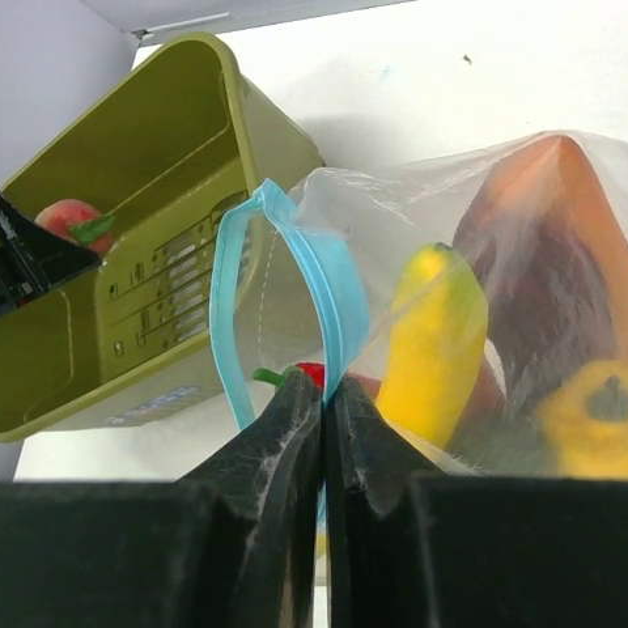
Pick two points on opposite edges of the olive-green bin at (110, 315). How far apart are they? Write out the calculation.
True size ≈ 34.2 cm
Opposite edges: (46, 429), (223, 43)
Size in the image = √((223 - 46)² + (429 - 43)²) = 425 px
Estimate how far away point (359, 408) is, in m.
0.113
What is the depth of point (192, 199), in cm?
64.0
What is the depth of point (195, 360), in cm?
42.0
